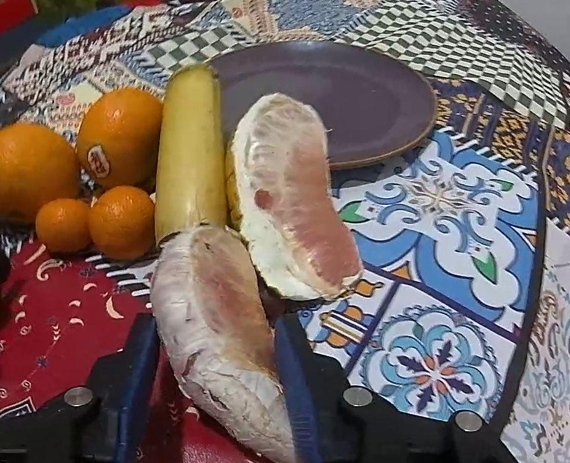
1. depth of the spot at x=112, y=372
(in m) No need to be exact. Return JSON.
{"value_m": 0.08}
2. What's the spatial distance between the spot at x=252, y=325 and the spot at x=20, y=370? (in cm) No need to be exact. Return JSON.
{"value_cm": 10}
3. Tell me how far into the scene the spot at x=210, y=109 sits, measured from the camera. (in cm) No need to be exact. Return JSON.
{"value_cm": 19}
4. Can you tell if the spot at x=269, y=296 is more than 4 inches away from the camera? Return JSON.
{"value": true}
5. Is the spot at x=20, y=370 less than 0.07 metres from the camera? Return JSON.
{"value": false}
